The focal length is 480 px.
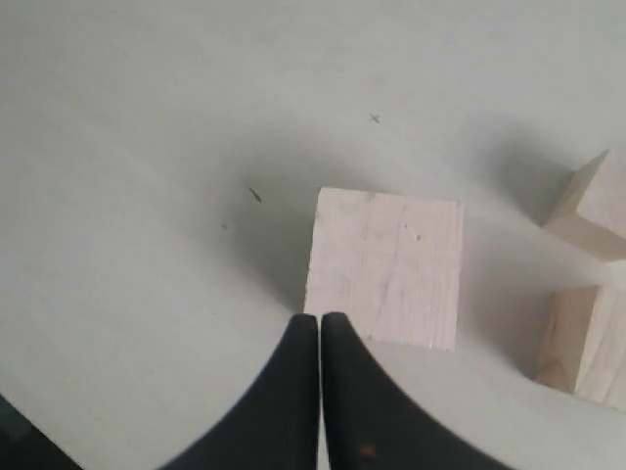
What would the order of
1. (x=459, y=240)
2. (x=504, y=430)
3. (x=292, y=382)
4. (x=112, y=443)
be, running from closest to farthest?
(x=292, y=382), (x=459, y=240), (x=504, y=430), (x=112, y=443)

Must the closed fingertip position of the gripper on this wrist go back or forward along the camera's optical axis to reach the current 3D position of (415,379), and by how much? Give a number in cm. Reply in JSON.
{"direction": "forward", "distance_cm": 19.6}

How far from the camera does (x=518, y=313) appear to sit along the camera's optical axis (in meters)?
0.32

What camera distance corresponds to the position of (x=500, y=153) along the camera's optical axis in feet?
1.14

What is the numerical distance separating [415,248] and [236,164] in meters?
0.16

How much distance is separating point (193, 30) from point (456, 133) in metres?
0.23

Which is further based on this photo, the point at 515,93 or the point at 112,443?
the point at 515,93

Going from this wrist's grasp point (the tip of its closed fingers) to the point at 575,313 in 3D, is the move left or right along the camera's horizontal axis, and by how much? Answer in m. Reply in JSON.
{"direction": "right", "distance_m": 0.149}

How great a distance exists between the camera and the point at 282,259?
342 millimetres

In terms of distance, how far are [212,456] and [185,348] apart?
28.7 cm

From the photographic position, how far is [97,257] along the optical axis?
0.36 metres

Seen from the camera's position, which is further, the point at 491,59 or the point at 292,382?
the point at 491,59

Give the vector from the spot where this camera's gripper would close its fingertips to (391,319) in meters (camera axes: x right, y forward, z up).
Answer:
(0.040, 0.130, -0.020)

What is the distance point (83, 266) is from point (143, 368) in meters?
0.09

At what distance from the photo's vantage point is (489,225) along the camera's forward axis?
33.4cm

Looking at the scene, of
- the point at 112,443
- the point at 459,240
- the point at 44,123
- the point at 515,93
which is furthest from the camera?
the point at 44,123

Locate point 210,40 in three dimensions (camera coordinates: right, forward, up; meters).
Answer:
(-0.081, 0.391, 0.142)

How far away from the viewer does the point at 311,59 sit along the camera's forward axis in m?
0.38

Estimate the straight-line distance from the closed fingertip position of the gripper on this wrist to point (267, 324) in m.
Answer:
0.22

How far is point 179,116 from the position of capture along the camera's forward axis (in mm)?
377

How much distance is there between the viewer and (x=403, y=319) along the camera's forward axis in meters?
0.25

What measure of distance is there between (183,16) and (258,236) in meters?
0.20

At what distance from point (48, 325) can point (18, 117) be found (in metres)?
0.17

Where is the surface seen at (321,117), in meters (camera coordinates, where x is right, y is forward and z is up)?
(0.008, 0.366, 0.075)

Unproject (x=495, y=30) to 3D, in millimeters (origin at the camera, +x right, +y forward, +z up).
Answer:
(140, 370, 141)

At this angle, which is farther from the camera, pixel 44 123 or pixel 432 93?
pixel 44 123

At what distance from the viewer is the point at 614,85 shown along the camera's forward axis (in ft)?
1.15
